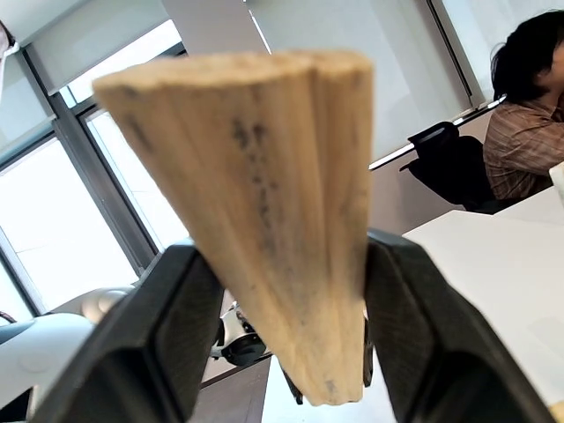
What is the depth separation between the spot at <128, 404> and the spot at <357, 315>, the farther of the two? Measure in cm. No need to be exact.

3 cm

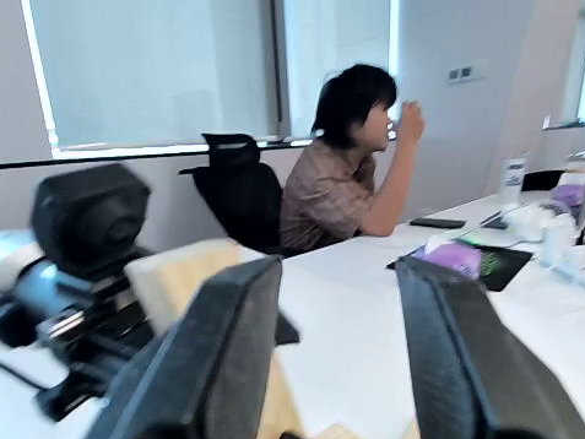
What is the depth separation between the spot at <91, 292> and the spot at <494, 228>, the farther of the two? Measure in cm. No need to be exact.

63 cm

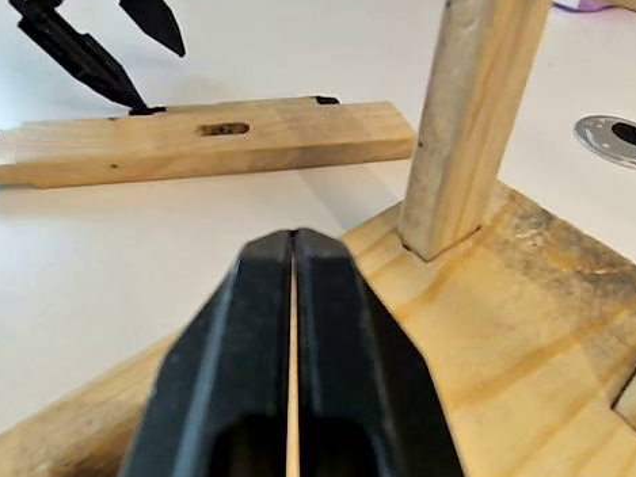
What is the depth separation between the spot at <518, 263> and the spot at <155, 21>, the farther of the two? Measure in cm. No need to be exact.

11 cm

